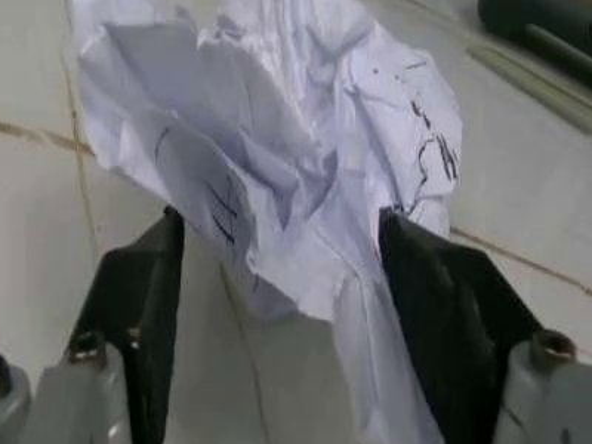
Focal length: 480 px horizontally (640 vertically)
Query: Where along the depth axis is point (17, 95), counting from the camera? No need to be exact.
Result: Approx. 168 mm.
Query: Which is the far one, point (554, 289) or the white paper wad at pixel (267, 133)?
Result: Point (554, 289).
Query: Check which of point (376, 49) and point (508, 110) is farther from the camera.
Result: Point (508, 110).
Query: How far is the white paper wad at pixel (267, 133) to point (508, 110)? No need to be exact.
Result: Approx. 240 mm.
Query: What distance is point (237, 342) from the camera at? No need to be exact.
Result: Approx. 138 mm.
